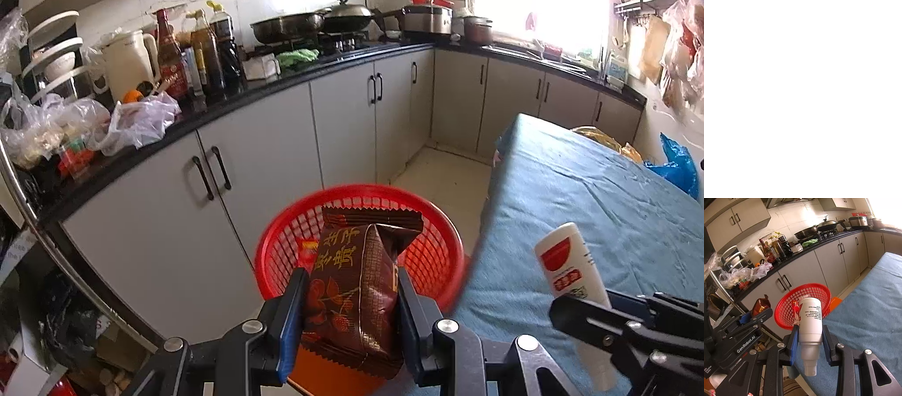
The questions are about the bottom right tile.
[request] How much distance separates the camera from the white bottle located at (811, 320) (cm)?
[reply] 10.6 centimetres.
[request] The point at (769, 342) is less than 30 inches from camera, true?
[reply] No.
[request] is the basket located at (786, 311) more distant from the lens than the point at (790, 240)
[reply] No.
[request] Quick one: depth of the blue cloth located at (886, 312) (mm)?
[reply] 153 millimetres.
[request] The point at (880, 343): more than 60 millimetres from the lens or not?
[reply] Yes.
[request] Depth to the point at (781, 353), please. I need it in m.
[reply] 0.070 metres.
